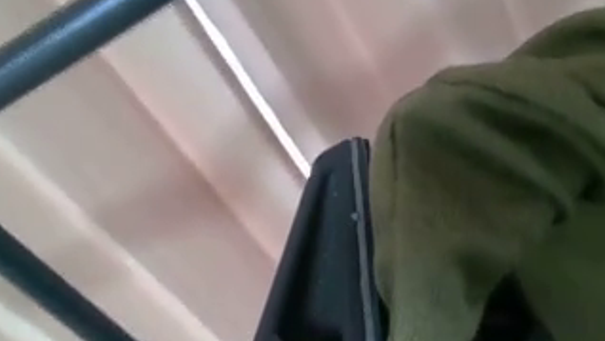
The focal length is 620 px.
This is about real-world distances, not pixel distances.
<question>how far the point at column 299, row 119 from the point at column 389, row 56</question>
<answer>10.8 cm</answer>
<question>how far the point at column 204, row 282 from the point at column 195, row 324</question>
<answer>6.7 cm</answer>
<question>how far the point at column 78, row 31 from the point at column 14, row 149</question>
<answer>40.1 cm</answer>
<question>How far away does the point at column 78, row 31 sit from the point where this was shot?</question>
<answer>23.1 cm</answer>
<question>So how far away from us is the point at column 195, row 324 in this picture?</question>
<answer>76.9 cm</answer>
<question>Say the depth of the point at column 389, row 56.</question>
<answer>60.6 cm</answer>
